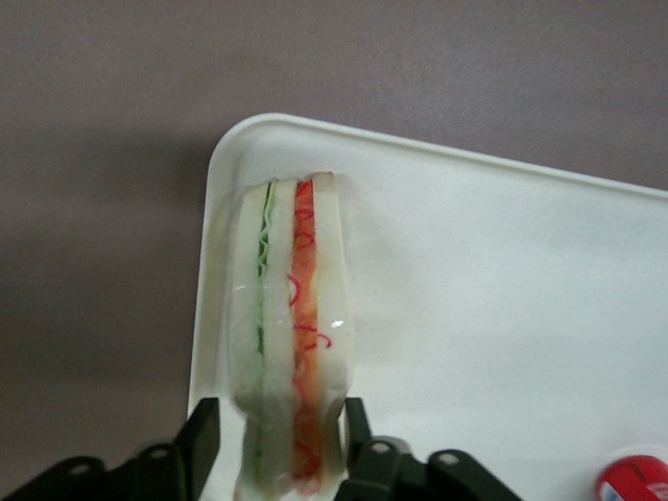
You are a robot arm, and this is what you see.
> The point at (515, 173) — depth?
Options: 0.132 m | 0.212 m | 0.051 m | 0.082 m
0.212 m
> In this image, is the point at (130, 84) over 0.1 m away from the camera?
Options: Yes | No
Yes
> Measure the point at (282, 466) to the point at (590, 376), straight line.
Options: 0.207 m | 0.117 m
0.207 m
